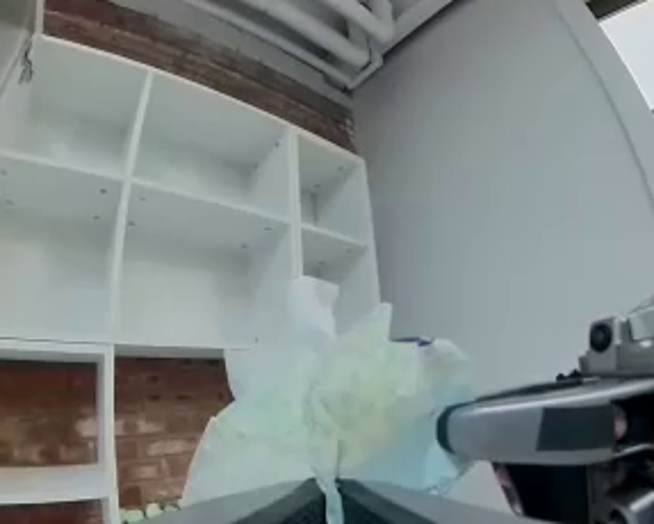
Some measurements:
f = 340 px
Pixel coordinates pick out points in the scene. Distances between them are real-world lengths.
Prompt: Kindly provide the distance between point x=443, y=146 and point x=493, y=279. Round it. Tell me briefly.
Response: Around 58 centimetres.

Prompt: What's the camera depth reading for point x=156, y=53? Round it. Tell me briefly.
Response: It's roughly 115 centimetres from the lens.

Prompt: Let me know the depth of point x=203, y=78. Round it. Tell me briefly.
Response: It's roughly 125 centimetres from the lens.

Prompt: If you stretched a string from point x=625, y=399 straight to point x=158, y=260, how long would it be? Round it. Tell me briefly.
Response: 95 centimetres or so.

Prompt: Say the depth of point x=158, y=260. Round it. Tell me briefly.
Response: Looks like 86 centimetres.

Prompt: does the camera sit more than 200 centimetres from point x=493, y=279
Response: no

